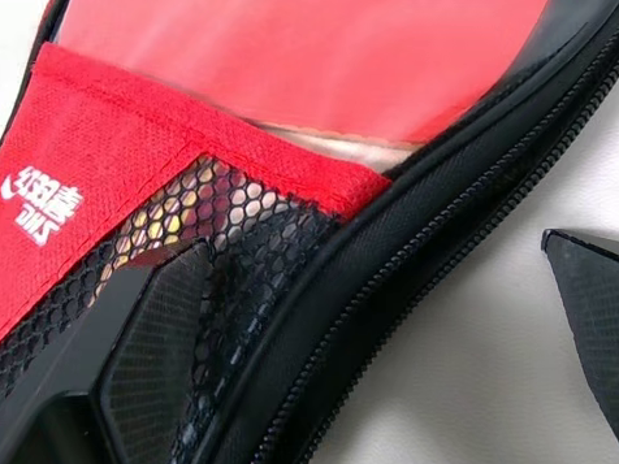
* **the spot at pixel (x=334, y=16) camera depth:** 4.8in
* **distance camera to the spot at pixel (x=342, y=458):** 4.2in
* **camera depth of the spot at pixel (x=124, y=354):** 2.6in
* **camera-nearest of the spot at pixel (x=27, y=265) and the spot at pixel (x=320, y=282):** the spot at pixel (x=320, y=282)
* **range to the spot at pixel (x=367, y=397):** 4.2in
